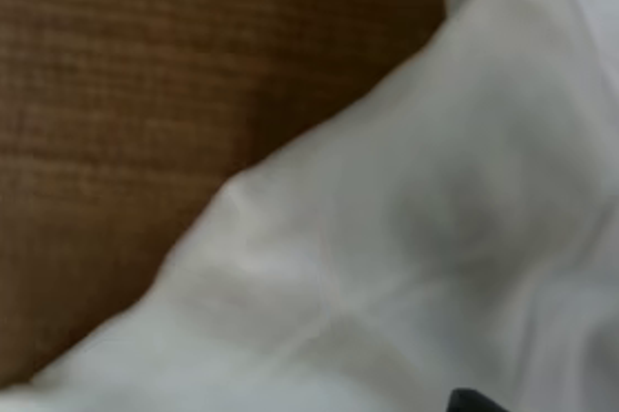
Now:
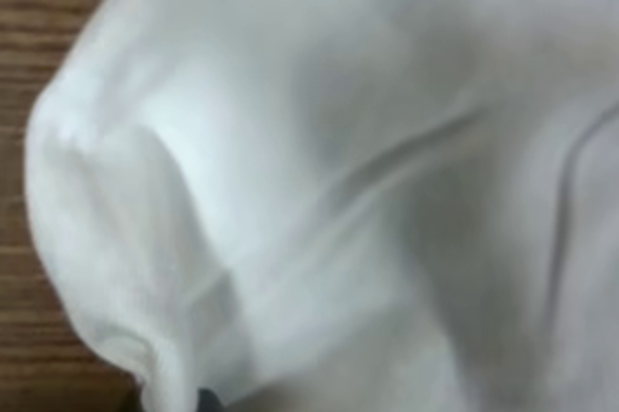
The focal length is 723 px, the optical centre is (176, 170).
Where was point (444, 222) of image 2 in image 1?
[445, 329]
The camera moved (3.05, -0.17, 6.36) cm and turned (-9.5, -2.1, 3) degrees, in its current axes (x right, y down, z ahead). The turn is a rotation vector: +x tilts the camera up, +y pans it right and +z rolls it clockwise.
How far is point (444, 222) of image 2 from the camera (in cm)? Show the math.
Same point in image 1: (445, 329)
Lens distortion: small
Without the rotation = (445, 329) rotated by (9.5, 2.1, -3) degrees = (475, 193)
Disparity in x = 475 - 444 = 31 px
Pixels from centre = 475 - 176 = 299 px
Depth = (focal length · move right - pixels from centre · move ahead) / disparity = (723 · 3.05 - 299 · 6.36) / 31 = (2205.15 - 1901.64) / 31 = 303.51 / 31 = 9.8 cm
